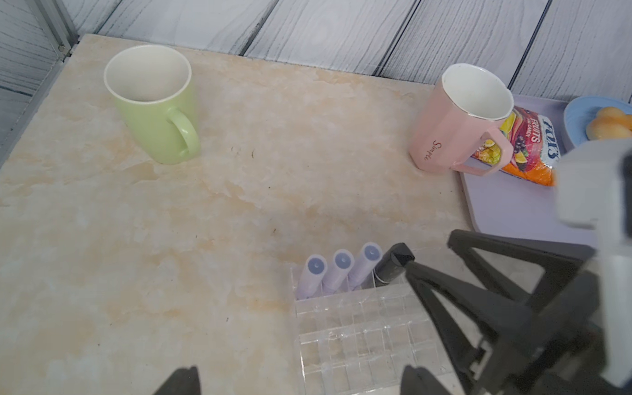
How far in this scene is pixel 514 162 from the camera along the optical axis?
0.436 meters

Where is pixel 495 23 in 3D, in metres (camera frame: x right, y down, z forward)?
(0.260, -0.239, 0.479)

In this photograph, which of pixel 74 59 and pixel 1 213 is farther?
pixel 74 59

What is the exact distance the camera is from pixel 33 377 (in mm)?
234

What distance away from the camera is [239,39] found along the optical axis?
1.460 ft

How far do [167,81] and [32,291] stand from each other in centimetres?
23.1

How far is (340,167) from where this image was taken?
1.321 ft

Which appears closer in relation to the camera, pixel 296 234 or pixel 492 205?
pixel 296 234

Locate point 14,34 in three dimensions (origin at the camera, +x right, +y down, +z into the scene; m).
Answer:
(-0.391, -0.197, 0.370)

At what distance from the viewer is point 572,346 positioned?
0.142 metres

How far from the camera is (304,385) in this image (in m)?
0.270

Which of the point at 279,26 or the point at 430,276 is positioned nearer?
the point at 430,276

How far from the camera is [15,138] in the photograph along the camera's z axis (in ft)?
1.089

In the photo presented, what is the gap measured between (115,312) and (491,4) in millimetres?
587

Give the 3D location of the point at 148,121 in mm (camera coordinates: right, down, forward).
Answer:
(-166, -70, 293)

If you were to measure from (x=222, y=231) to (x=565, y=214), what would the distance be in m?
0.284

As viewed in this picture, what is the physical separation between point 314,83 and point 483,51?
27.2 cm

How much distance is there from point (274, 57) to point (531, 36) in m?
0.389

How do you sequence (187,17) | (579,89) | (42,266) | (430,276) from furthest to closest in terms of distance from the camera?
(579,89) > (187,17) > (42,266) > (430,276)

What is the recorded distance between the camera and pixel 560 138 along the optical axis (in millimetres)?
495

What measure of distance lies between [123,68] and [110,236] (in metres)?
0.161

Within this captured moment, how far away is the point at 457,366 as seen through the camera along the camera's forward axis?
0.169 m

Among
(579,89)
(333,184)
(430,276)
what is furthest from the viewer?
(579,89)
